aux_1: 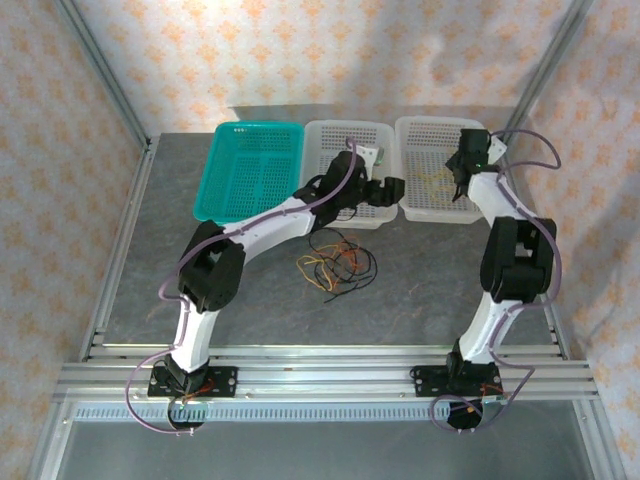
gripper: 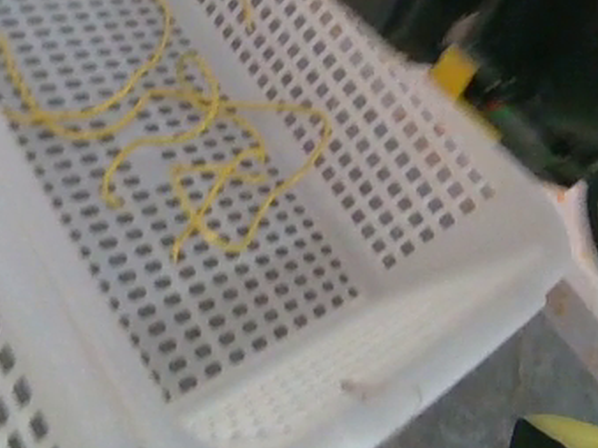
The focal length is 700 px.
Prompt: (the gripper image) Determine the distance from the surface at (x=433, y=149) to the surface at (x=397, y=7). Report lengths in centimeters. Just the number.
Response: 16.5

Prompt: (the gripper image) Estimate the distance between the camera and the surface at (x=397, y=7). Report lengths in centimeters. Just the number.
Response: 23.1

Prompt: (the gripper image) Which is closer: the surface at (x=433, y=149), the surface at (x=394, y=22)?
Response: surface at (x=394, y=22)

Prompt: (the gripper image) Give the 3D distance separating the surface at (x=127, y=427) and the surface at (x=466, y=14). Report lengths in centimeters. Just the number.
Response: 16.4

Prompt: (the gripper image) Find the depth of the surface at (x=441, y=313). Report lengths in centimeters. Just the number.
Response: 30.9

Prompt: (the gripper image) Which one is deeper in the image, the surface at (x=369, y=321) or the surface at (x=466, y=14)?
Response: surface at (x=369, y=321)

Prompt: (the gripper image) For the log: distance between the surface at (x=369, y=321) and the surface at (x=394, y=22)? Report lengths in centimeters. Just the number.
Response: 17.5

